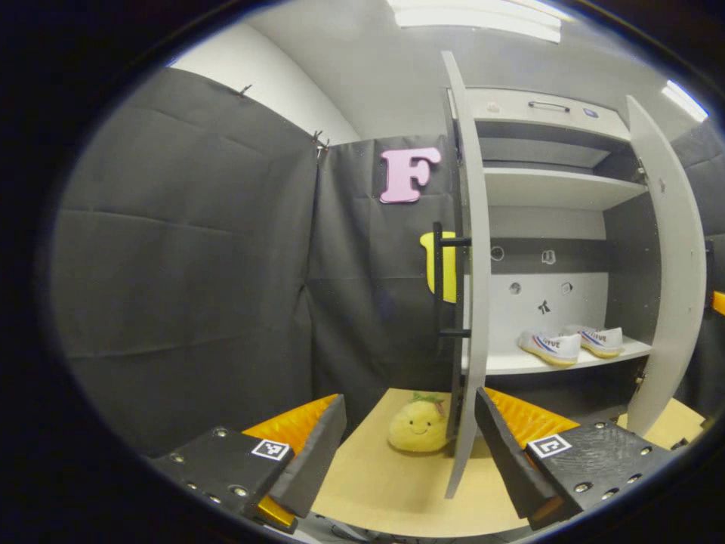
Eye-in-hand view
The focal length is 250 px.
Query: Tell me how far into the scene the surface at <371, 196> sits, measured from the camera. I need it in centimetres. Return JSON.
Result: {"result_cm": 115.7}
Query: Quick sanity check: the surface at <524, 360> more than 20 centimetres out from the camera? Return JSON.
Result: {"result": true}
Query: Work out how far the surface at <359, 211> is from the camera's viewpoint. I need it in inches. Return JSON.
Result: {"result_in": 45.8}
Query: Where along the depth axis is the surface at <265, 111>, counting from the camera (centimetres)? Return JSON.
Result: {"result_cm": 84.6}
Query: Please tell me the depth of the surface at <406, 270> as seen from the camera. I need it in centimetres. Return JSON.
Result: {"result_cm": 106.9}
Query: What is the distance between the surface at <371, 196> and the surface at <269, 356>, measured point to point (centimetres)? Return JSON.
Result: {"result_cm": 95.0}
